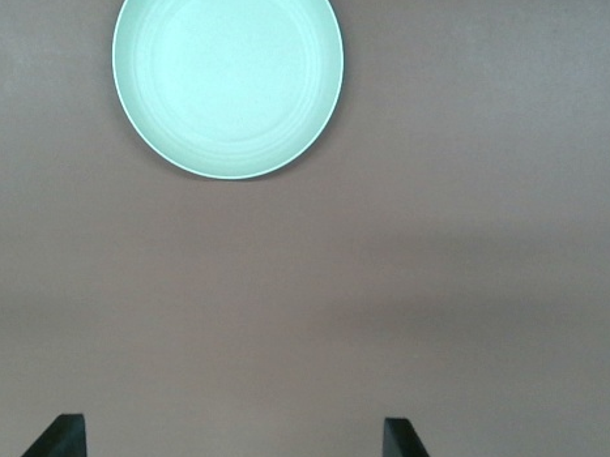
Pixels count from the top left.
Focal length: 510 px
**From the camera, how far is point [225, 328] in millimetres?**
I'd estimate 574 mm.

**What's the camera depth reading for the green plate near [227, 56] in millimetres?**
Roughly 514 mm.

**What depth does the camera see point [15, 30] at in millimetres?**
The camera is 494 mm from point [15, 30].

